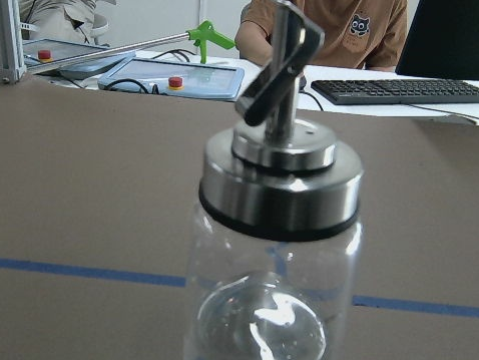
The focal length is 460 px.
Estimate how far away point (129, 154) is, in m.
0.511
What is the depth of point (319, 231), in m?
0.133
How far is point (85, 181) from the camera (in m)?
0.452
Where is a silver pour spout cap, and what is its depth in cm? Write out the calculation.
Pixel: (280, 181)
Endpoints: (272, 239), (305, 17)
Size in pixels = sqrt((305 - 272)^2 + (239 - 17)^2) = 224 px
True size: about 6.3 cm
Distance = focal length * true size / size in pixels = 460 * 6.3 / 224 = 12.9 cm
